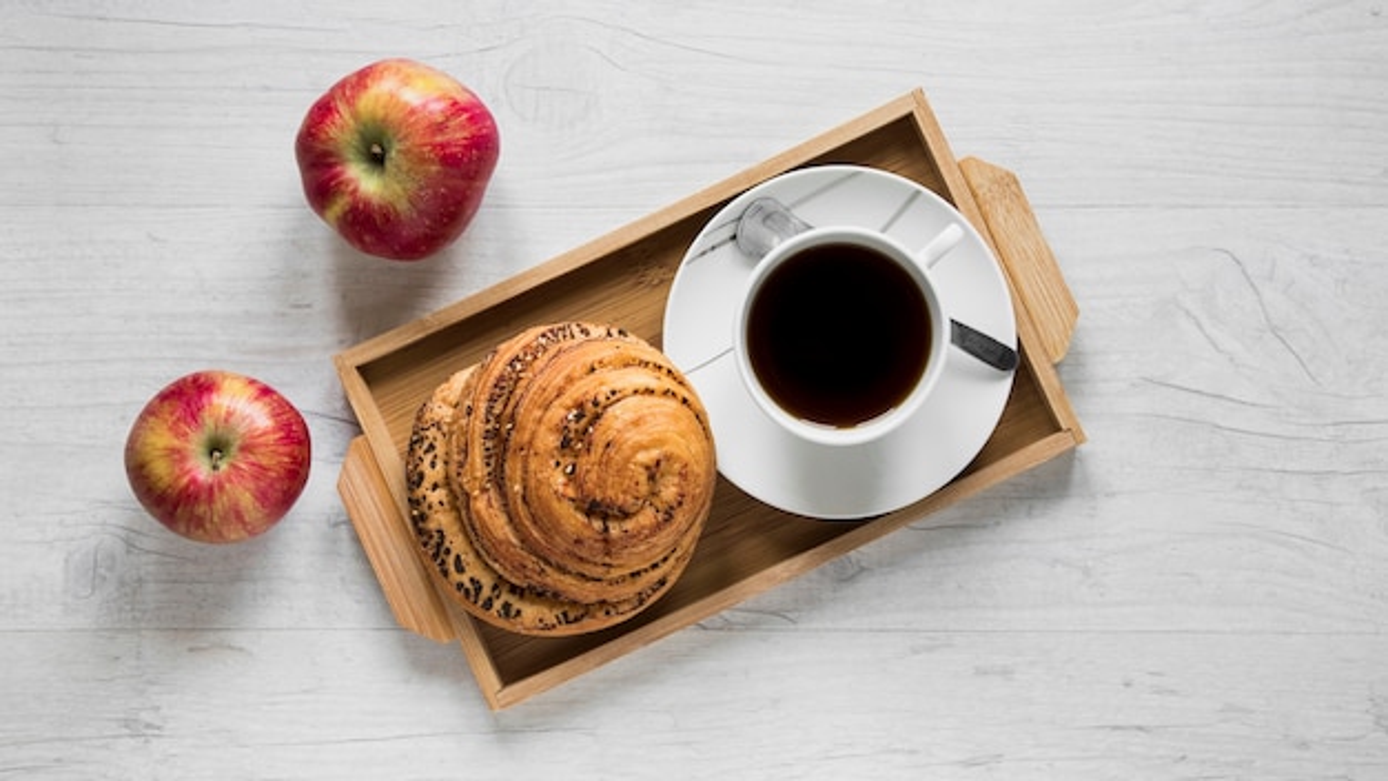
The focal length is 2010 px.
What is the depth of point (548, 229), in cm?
86.3
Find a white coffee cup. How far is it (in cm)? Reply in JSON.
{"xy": [841, 331], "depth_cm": 79.2}
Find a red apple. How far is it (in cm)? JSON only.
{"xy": [397, 158], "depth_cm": 80.6}
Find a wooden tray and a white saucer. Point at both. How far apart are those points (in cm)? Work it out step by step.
Wooden tray: pixel (641, 305), depth ≈ 83.9 cm
White saucer: pixel (841, 464), depth ≈ 81.0 cm
Gap across the image ≈ 10.5 cm
Depth gap = 83.9 - 81.0 = 2.9 cm
Straight-line distance = √(gap across the image² + depth gap²) = √(10.5² + 2.9²) = 10.9 cm
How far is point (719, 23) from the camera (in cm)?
86.6
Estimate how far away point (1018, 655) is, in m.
0.873
